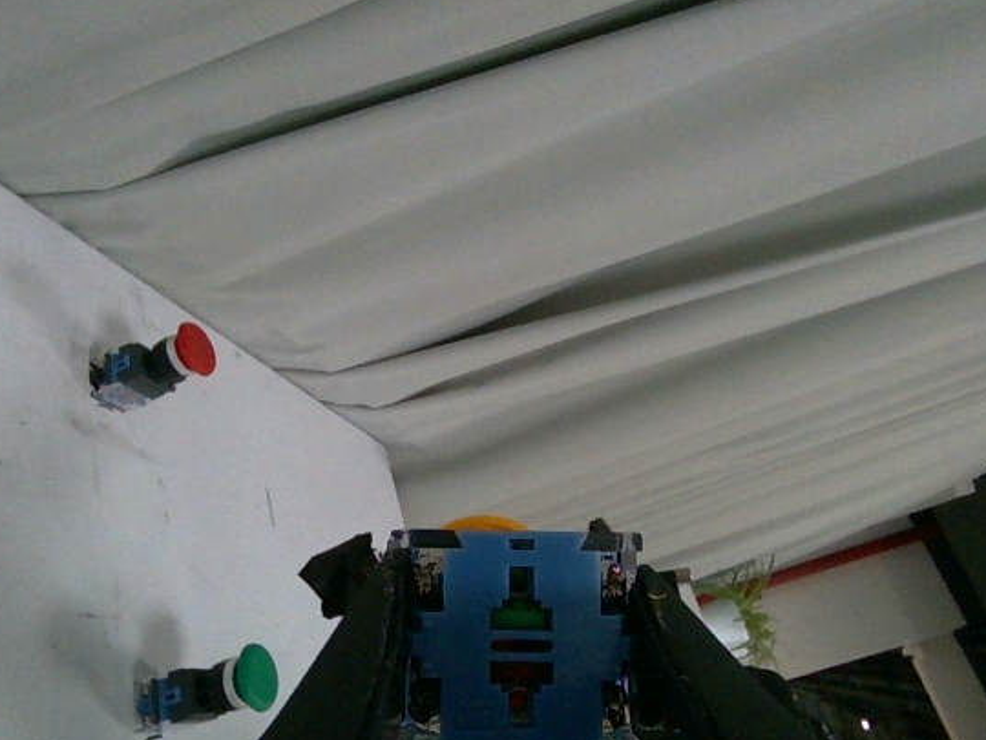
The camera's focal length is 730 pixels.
1. How far off are the gripper fingertips from the red-capped button @ (194, 346) in m? Format: JSON
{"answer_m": 0.409}
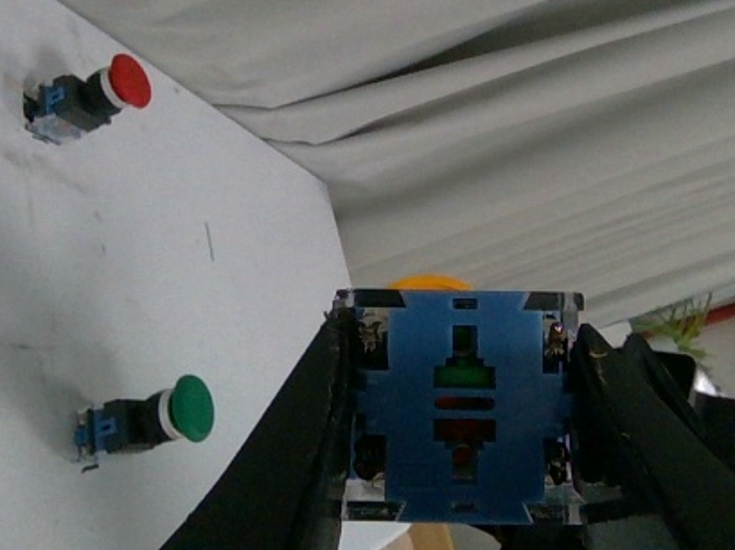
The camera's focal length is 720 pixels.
2. How far off are the gripper fingertips from the red-capped button @ (130, 85) in m? Format: JSON
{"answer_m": 0.405}
